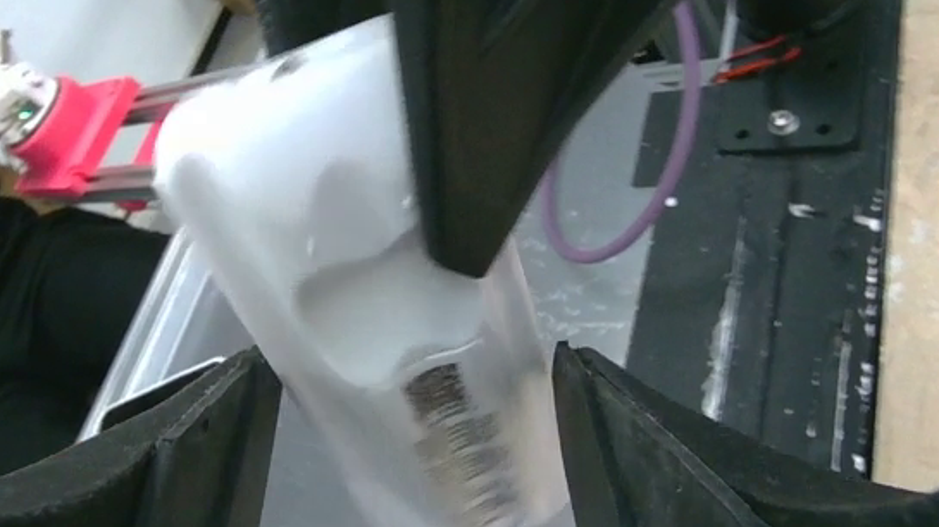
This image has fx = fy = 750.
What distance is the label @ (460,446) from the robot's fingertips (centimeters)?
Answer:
2.6 centimeters from the fingertips.
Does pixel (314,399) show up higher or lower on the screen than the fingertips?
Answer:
Pixel (314,399) is lower in the picture.
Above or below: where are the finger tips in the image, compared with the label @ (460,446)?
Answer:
The finger tips appear above the label @ (460,446) in the image.
